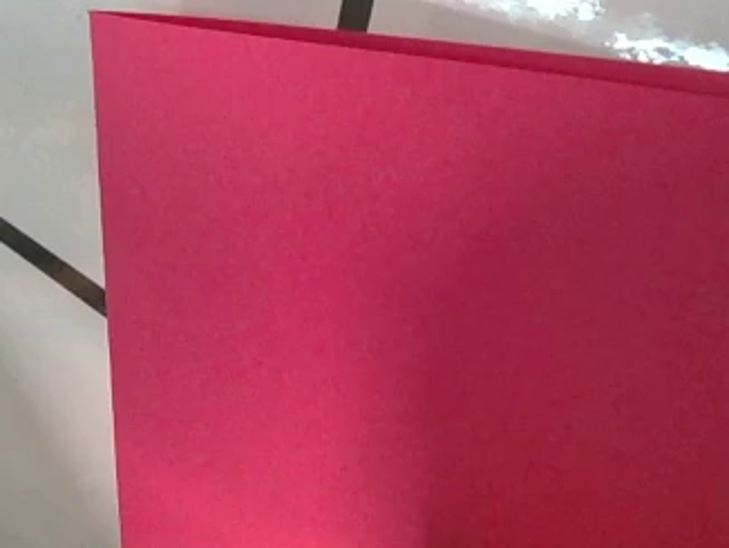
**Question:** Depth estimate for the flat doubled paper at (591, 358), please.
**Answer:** 2.9 in

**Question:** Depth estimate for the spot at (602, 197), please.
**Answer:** 2.8 in

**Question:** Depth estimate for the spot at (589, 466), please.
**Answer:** 3.0 in

